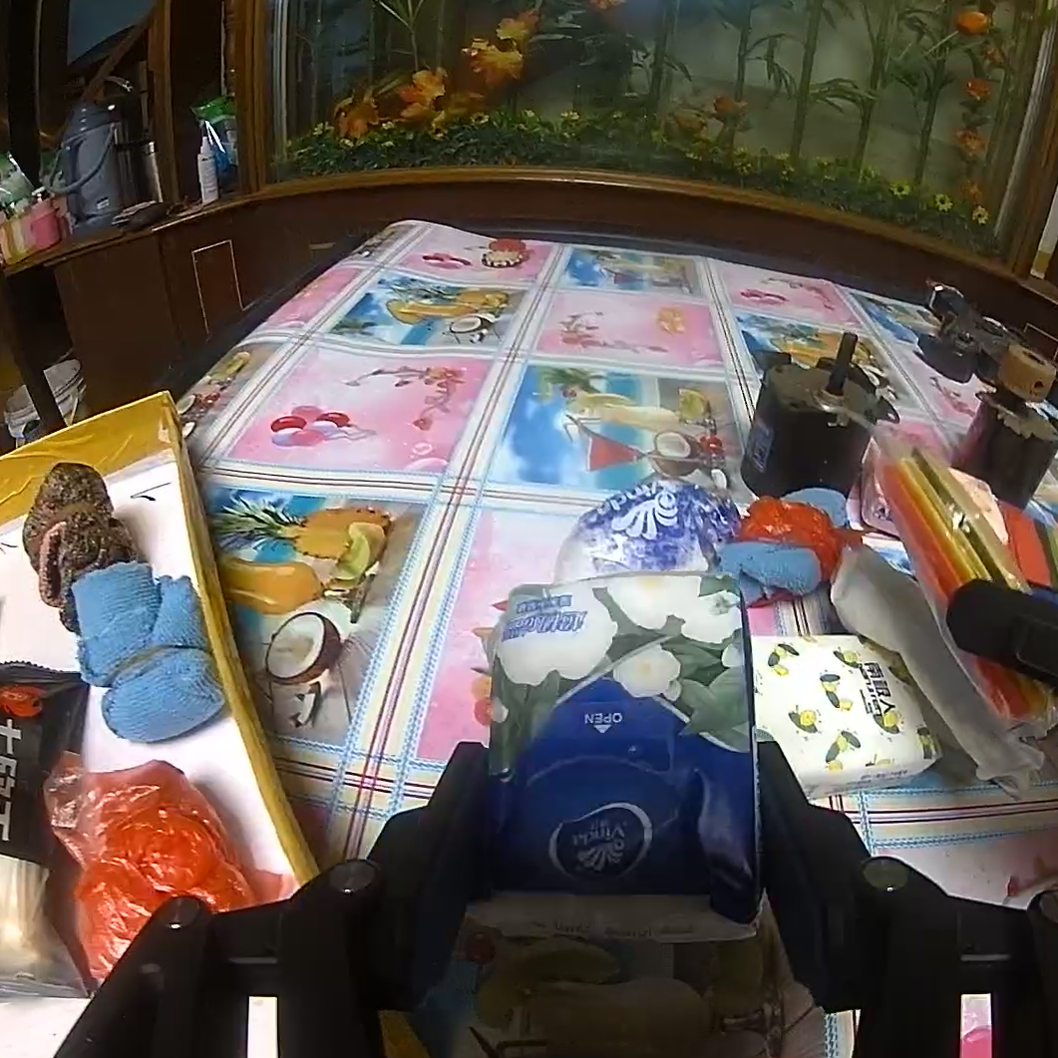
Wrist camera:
width (the tissue pack at pixel [622, 798])	4.8 centimetres
nearest to cam (the tissue pack at pixel [622, 798]|the blue cloth at pixel [141, 627])	The tissue pack
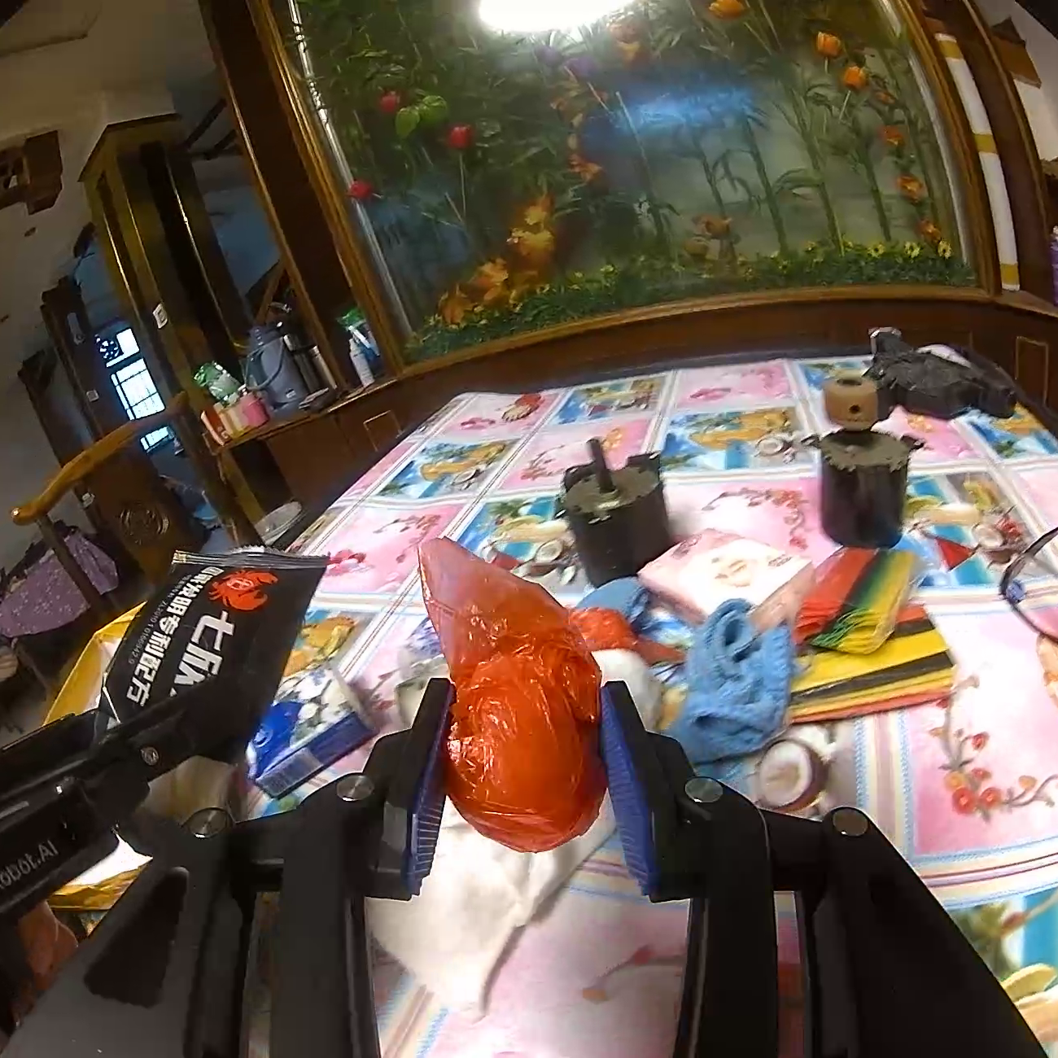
width (the orange plastic bag at pixel [523, 776])	3.2 centimetres
nearest to cam (the orange plastic bag at pixel [523, 776]|the pink tissue pack at pixel [714, 567])	The orange plastic bag
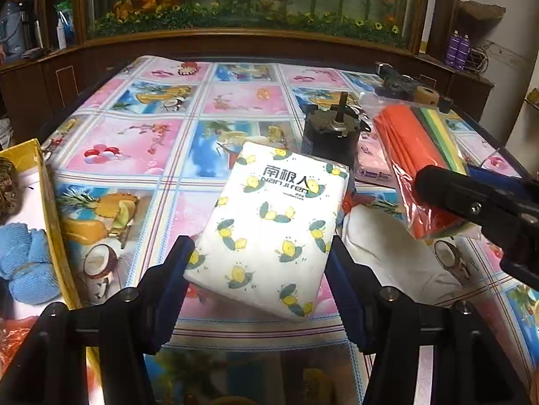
width (the white cloth at pixel [263, 245])	5.0 centimetres
